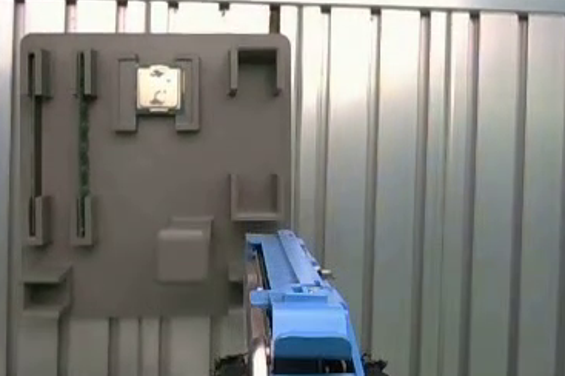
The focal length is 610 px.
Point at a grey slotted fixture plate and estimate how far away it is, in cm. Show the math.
Pixel: (156, 174)
Edge pixels: (153, 36), (153, 315)
Apparent size = 315 - 36 = 279 px
True size: about 21.4 cm
Depth = focal length * true size / apparent size = 610 * 21.4 / 279 = 46.8 cm
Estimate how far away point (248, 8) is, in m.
0.48
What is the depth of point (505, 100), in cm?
48.4
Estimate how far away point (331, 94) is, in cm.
47.9
